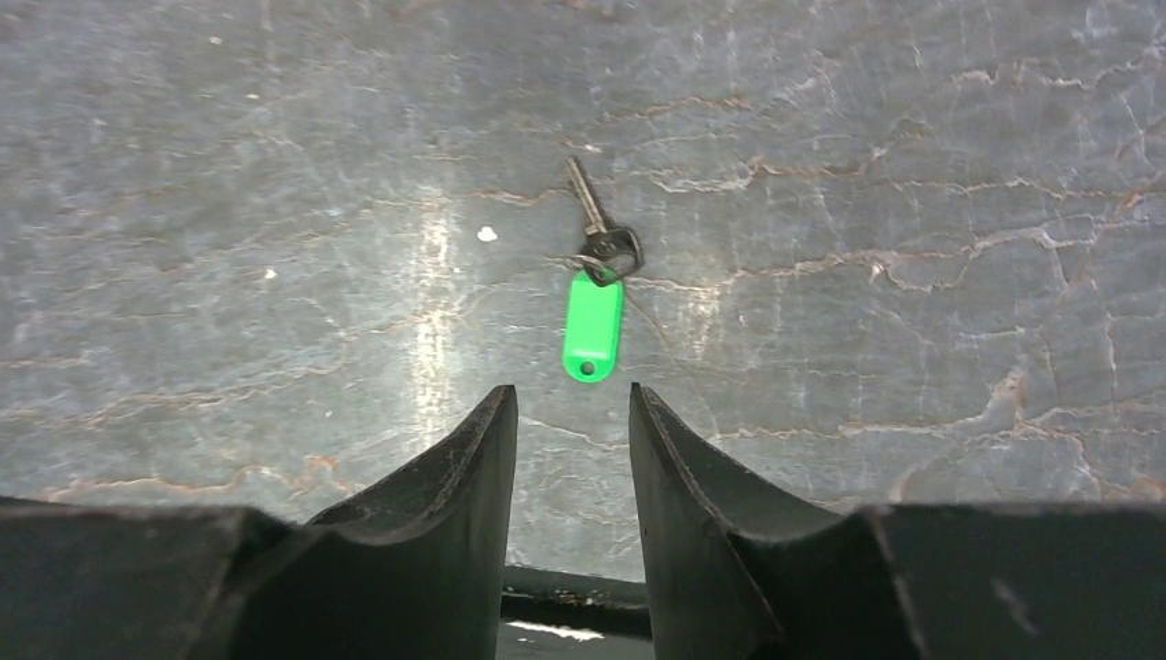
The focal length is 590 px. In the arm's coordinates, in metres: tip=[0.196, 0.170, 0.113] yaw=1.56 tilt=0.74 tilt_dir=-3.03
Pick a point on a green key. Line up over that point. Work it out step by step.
Green key: at (593, 301)
Where the gripper would land: (600, 337)
Error right in the image: about -0.003 m
Error up in the image: about 0.015 m
Image right, in the arm's axes = (cos(yaw), sin(yaw)) = (cos(1.56), sin(1.56)) = (0.011, 1.000)
Image up, in the arm's axes = (-sin(yaw), cos(yaw)) = (-1.000, 0.011)
Move = error right * image right + error up * image up = -0.003 * (0.011, 1.000) + 0.015 * (-1.000, 0.011) = (-0.015, -0.003) m
Goal = tip + move = (0.196, 0.170) + (-0.015, -0.003) = (0.181, 0.167) m
Length of the move = sqrt((-0.015)^2 + (-0.003)^2) = 0.015 m
Lined up before moving (within 0.02 m)? 0.015 < 0.02, so yes
